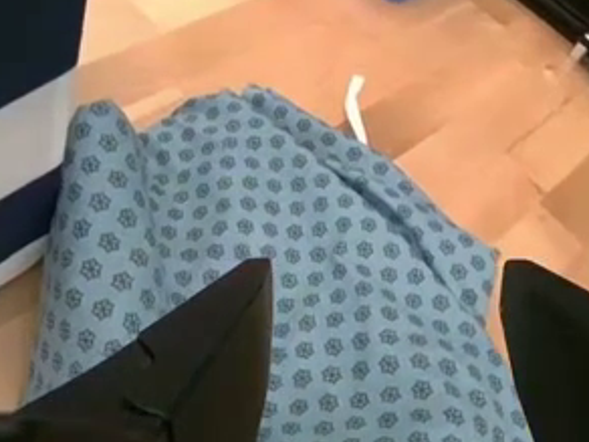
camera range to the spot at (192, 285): 36.0 centimeters
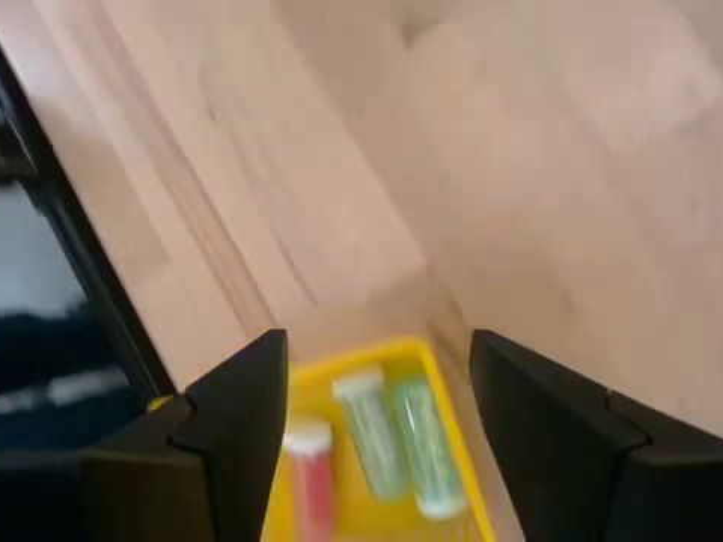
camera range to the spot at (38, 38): 33.3 centimeters
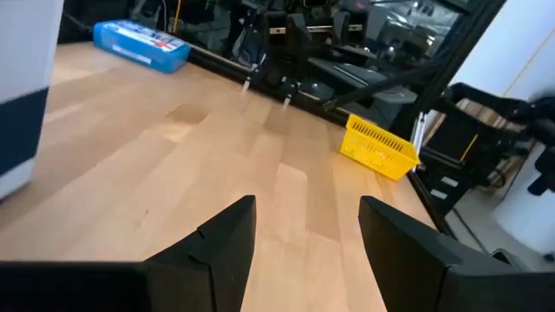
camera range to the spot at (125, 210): 25.6 centimeters
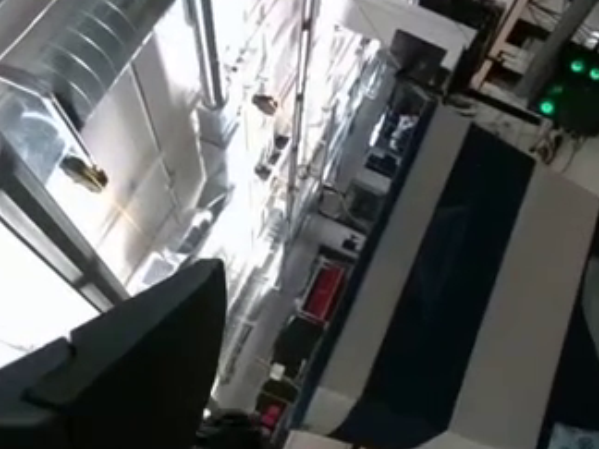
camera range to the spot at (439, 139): 48.0 centimeters
